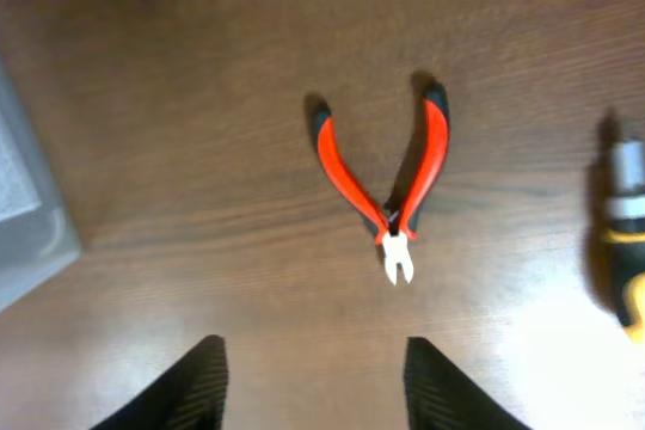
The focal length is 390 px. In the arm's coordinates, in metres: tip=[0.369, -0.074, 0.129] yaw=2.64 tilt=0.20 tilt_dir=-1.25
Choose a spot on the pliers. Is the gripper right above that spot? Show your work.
Pliers: pixel (393, 231)
Going straight down, the gripper lands at: (351, 205)
Gap right in the image ≈ 0.025 m
Gap up in the image ≈ -0.012 m
Image right, in the arm's axes = (cos(yaw), sin(yaw)) = (cos(2.64), sin(2.64)) = (-0.877, 0.481)
Image up, in the arm's axes = (-sin(yaw), cos(yaw)) = (-0.481, -0.877)
Move = gap right * image right + gap up * image up = 0.025 * (-0.877, 0.481) + (-0.012) * (-0.481, -0.877) = (-0.016, 0.023) m
Goal = tip + move = (0.369, -0.074) + (-0.016, 0.023) = (0.353, -0.051) m
Distance to move = sqrt((-0.016)^2 + 0.023^2) = 0.028 m
Lined up (within 0.02 m)? 0.028 >= 0.02, so no
